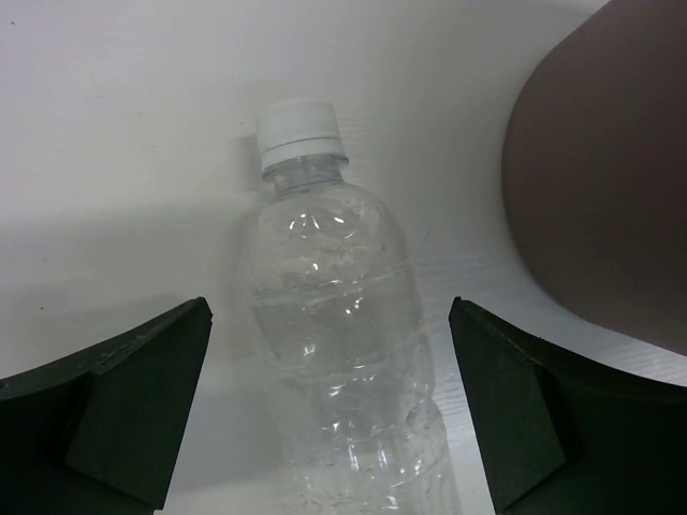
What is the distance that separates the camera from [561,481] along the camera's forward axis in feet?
0.25

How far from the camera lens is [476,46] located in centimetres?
19.8

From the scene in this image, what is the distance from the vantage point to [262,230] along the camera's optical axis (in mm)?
156

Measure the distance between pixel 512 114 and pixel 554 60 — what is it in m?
0.03

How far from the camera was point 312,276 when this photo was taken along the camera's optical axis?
0.498 ft

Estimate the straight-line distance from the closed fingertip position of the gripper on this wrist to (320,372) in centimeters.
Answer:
2.7

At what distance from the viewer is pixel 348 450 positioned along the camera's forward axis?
0.17 metres

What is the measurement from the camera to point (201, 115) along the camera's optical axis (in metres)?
0.18

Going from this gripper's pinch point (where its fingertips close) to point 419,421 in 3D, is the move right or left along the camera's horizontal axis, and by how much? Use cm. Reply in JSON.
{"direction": "right", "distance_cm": 3.8}

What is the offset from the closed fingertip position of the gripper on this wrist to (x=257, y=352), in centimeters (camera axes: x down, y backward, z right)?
(2.3, -3.7, -3.3)

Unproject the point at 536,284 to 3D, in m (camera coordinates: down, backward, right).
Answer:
(0.013, -0.205, 0.092)

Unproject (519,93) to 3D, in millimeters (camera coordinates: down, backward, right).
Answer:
(-79, -202, 83)

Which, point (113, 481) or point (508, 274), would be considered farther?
point (508, 274)

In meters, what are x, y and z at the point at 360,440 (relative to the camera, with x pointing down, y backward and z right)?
(0.072, -0.166, 0.005)

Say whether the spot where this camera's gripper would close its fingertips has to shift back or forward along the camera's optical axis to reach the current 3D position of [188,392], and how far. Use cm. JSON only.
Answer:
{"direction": "back", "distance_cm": 1.8}

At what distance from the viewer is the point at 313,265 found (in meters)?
0.15

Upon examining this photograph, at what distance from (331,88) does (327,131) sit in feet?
0.13

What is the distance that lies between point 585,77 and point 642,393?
12.4cm

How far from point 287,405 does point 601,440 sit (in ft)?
0.41

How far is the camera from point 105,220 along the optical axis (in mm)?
174

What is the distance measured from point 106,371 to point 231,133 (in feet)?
0.40

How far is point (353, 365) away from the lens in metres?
0.16

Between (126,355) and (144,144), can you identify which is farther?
(144,144)

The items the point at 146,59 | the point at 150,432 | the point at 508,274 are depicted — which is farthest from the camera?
the point at 508,274

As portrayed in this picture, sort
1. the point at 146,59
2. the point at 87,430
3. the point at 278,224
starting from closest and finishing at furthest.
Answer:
the point at 87,430 → the point at 278,224 → the point at 146,59

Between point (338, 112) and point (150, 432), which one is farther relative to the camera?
point (338, 112)
